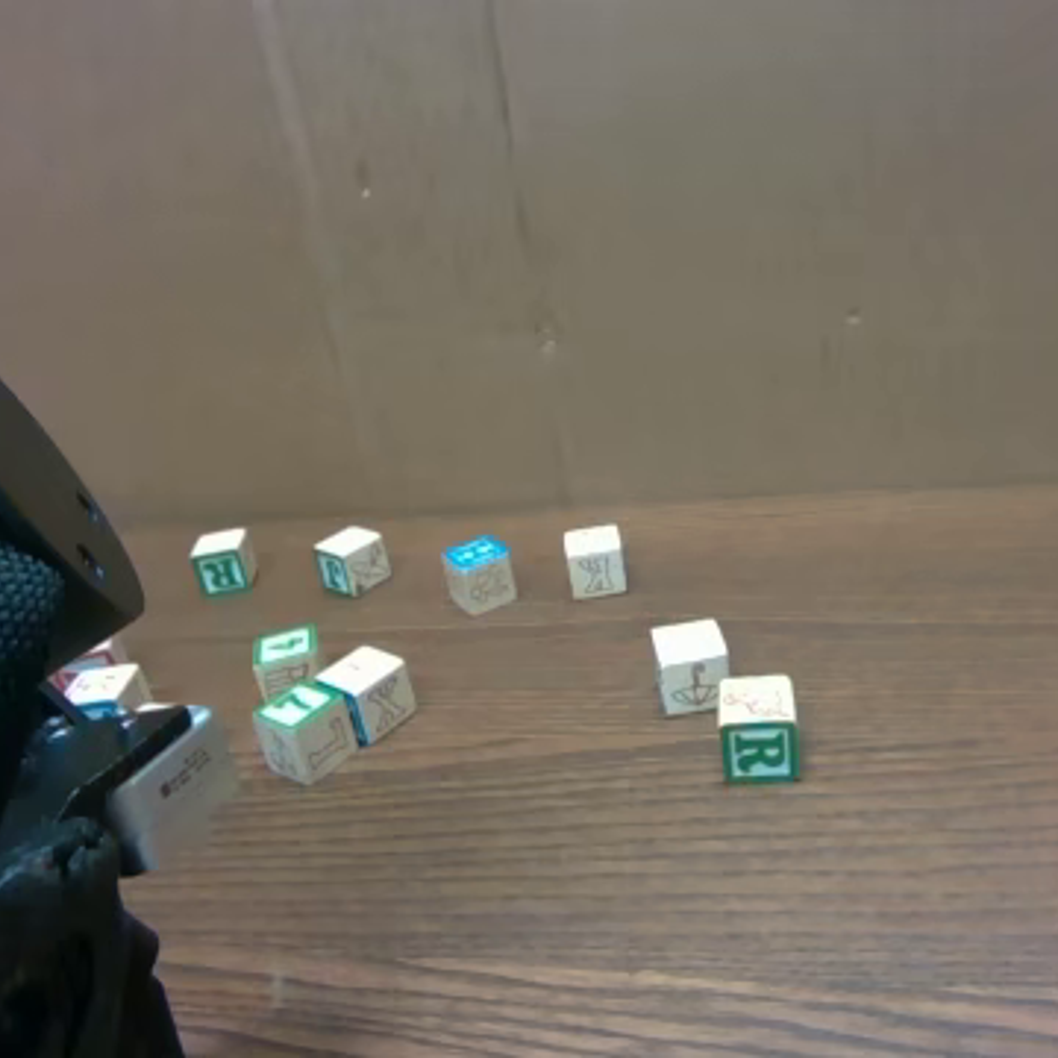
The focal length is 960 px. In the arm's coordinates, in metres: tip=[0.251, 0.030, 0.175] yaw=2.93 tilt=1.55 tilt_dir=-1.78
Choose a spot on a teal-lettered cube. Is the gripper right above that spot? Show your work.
Teal-lettered cube: pixel (756, 695)
Going straight down, the gripper lands: below the image
Error right in the image ≈ 0.033 m
Error up in the image ≈ 0.244 m
Image right, in the arm's axes = (cos(yaw), sin(yaw)) = (cos(2.93), sin(2.93)) = (-0.978, 0.210)
Image up, in the arm's axes = (-sin(yaw), cos(yaw)) = (-0.210, -0.978)
Move = error right · image right + error up · image up = 0.033 · (-0.978, 0.210) + 0.244 · (-0.210, -0.978) = (-0.084, -0.232) m
Target = tip + move = (0.251, 0.030) + (-0.084, -0.232) = (0.167, -0.202) m
Distance to move = √((-0.084)² + (-0.232)²) = 0.247 m
Lined up (within 0.02 m)? 0.247 ≥ 0.02, so no
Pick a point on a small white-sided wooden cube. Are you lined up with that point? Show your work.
Small white-sided wooden cube: pixel (692, 648)
Going straight down, the gripper lands: below the image
Error right in the image ≈ 0.009 m
Error up in the image ≈ 0.284 m
Image right, in the arm's axes = (cos(yaw), sin(yaw)) = (cos(2.93), sin(2.93)) = (-0.978, 0.210)
Image up, in the arm's axes = (-sin(yaw), cos(yaw)) = (-0.210, -0.978)
Move = error right · image right + error up · image up = 0.009 · (-0.978, 0.210) + 0.284 · (-0.210, -0.978) = (-0.068, -0.276) m
Target = tip + move = (0.251, 0.030) + (-0.068, -0.276) = (0.183, -0.246) m
Distance to move = √((-0.068)² + (-0.276)²) = 0.284 m
Lined up (within 0.02 m)? 0.284 ≥ 0.02, so no
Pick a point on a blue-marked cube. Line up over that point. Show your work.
Blue-marked cube: pixel (483, 586)
Going straight down, the gripper lands: below the image
Error right in the image ≈ -0.102 m
Error up in the image ≈ 0.395 m
Image right, in the arm's axes = (cos(yaw), sin(yaw)) = (cos(2.93), sin(2.93)) = (-0.978, 0.210)
Image up, in the arm's axes = (-sin(yaw), cos(yaw)) = (-0.210, -0.978)
Move = error right · image right + error up · image up = -0.102 · (-0.978, 0.210) + 0.395 · (-0.210, -0.978) = (0.017, -0.408) m
Target = tip + move = (0.251, 0.030) + (0.017, -0.408) = (0.268, -0.378) m
Distance to move = √(0.017² + (-0.408)²) = 0.408 m
Lined up before moving (within 0.02 m)? 0.408 ≥ 0.02, so no
